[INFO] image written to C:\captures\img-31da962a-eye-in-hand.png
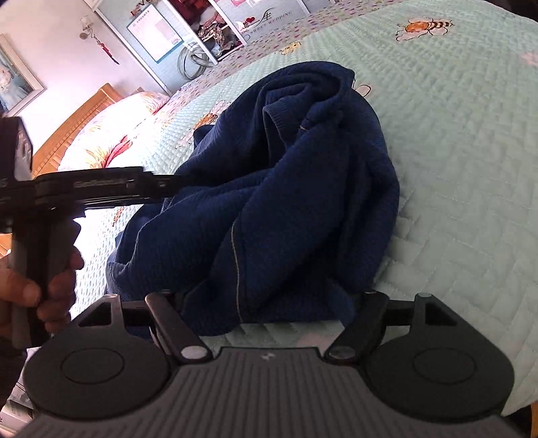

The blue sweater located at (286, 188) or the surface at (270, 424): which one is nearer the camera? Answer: the surface at (270, 424)
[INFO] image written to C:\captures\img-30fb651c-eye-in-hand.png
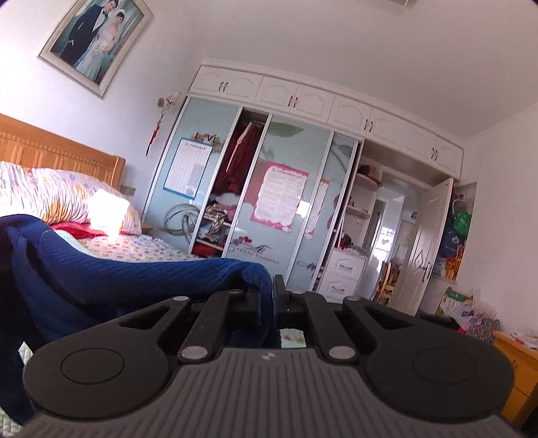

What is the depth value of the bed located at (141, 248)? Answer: ~1402 millimetres
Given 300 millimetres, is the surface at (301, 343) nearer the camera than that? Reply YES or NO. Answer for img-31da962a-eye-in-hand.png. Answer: YES
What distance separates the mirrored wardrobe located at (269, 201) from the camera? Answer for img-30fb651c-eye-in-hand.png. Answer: ~2440 millimetres
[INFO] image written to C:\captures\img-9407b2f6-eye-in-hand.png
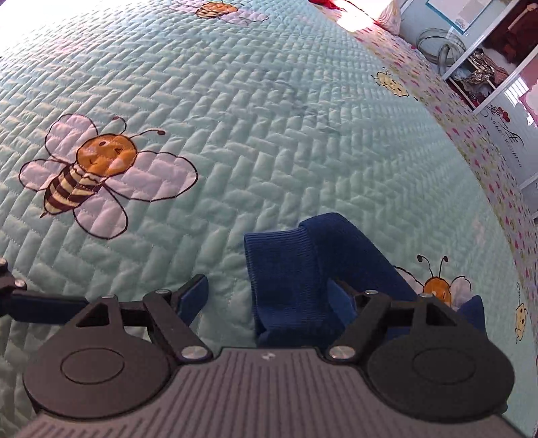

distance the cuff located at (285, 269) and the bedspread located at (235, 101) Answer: ~169 millimetres
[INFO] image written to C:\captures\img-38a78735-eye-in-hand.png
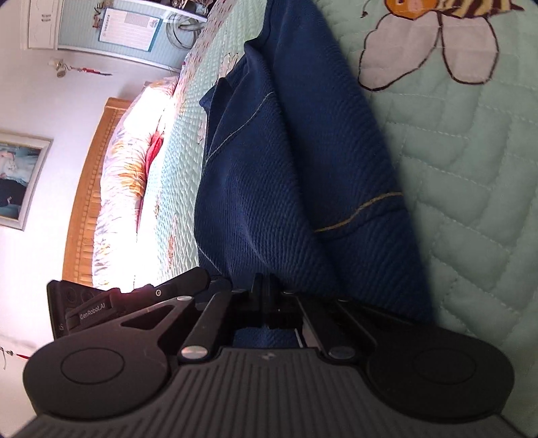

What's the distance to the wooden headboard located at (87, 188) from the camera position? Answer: ~1285 millimetres
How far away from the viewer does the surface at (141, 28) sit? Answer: ~1599 millimetres
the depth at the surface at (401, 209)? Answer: ~88 millimetres
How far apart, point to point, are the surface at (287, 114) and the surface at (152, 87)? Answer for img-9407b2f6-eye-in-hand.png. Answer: ~141 millimetres
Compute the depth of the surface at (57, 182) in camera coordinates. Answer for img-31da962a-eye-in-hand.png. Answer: ~115 millimetres
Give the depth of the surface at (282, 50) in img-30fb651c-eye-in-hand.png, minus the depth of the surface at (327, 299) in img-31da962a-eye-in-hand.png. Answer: 1918 millimetres
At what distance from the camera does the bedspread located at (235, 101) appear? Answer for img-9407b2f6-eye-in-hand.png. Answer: ~225 millimetres
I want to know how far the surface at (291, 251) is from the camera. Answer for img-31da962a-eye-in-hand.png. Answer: ~122 millimetres
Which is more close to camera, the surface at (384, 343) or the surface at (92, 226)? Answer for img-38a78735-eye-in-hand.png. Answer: the surface at (384, 343)
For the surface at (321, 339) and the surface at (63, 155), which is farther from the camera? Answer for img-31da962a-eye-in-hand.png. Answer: the surface at (63, 155)
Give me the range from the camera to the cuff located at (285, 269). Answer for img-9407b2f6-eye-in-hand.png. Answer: ~155 millimetres
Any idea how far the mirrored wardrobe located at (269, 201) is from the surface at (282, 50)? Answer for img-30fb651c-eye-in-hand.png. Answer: ~1521 millimetres
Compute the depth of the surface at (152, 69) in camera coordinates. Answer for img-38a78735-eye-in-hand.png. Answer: ~2041 millimetres
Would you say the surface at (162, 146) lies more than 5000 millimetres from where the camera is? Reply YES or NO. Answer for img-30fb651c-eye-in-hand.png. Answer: NO
